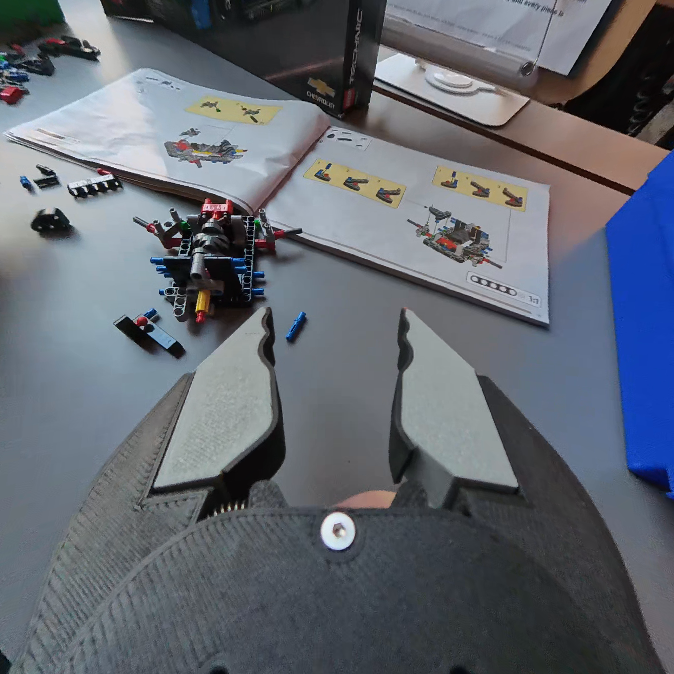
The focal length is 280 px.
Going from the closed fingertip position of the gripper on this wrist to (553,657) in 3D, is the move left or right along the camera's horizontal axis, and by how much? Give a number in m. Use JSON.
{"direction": "right", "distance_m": 0.029}

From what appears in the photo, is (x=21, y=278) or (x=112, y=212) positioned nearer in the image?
(x=21, y=278)

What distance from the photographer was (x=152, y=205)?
0.250 metres

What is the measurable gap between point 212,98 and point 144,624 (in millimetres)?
467

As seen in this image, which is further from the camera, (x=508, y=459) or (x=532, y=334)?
(x=532, y=334)

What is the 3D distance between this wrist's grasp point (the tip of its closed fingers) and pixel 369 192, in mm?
186

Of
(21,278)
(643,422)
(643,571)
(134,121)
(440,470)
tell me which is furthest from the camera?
(134,121)

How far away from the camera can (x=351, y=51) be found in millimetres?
308

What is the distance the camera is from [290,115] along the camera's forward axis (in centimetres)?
31.6

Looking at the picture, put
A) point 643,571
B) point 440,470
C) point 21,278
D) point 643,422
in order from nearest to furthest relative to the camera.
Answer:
point 440,470, point 643,571, point 643,422, point 21,278

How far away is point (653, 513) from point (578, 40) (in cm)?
43.3

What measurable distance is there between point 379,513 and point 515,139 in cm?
50.0

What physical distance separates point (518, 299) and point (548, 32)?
11.99 inches

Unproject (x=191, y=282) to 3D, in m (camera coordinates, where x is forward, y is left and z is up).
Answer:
(0.186, 0.096, 0.036)

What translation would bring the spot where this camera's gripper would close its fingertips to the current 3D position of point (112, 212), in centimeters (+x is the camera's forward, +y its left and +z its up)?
(8.8, 19.1, 9.2)

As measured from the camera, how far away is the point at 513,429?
74 mm

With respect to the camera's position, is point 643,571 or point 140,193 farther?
point 140,193

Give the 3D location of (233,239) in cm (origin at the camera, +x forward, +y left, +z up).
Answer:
(23.0, 8.4, 7.9)

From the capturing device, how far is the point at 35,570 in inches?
5.06

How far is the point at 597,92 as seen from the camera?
1307mm

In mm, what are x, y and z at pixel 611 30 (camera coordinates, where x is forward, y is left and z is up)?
(283, -275, 308)

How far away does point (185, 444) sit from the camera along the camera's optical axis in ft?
0.225

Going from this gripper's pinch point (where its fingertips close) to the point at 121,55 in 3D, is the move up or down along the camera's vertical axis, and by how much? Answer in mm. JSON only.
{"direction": "up", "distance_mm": 362}

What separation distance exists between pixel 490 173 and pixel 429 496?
14.57 inches

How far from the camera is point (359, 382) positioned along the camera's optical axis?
189 mm

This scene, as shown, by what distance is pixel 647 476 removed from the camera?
0.171 meters

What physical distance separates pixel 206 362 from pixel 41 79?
48.9 cm
